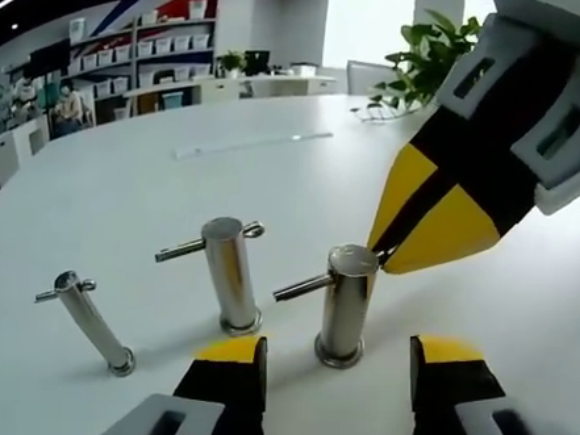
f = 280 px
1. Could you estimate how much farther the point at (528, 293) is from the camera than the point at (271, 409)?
approx. 0.044 m
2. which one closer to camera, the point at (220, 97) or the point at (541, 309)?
the point at (541, 309)
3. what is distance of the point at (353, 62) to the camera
approx. 1.443 m
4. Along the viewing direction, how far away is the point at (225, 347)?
approx. 0.093 m
